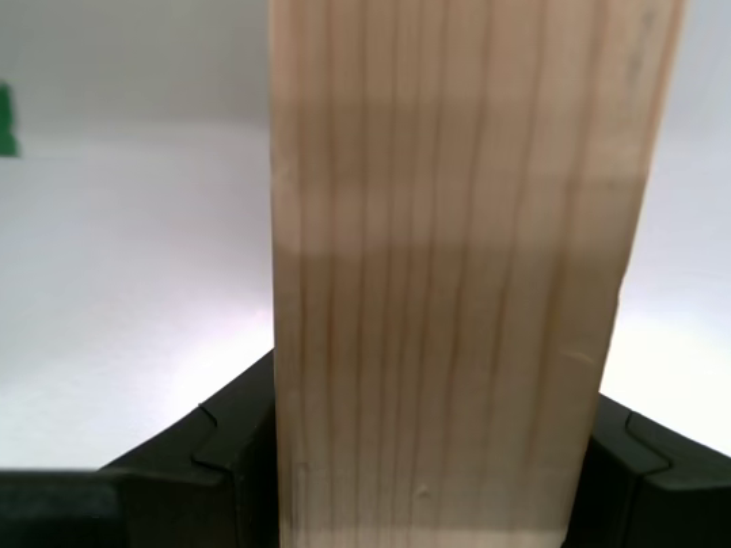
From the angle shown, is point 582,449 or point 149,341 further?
point 149,341

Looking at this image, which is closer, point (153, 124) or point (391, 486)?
point (391, 486)

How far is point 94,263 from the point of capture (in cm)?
17.6

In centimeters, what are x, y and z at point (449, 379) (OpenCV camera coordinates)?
(1.0, 1.3, 6.4)

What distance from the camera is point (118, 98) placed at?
162mm

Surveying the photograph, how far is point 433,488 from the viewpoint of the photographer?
6.9 centimetres

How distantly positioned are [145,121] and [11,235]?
6.1 centimetres

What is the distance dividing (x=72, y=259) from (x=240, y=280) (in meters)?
0.057

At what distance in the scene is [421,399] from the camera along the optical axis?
2.57 inches

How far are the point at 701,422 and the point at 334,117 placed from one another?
0.204 m

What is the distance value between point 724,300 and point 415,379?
0.170 metres

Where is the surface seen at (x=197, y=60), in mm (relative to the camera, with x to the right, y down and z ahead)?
(-52, -66, 160)

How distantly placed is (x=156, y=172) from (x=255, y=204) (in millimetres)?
33

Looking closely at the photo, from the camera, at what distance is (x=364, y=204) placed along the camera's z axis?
0.058m

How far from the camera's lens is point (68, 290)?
0.583ft

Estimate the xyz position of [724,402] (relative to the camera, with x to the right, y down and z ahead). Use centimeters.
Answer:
(13.2, 4.7, 19.5)

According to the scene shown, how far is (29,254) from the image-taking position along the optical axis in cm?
17.4

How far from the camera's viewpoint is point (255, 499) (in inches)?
2.52

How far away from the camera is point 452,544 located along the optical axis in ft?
0.236

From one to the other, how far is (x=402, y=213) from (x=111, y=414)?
0.572ft
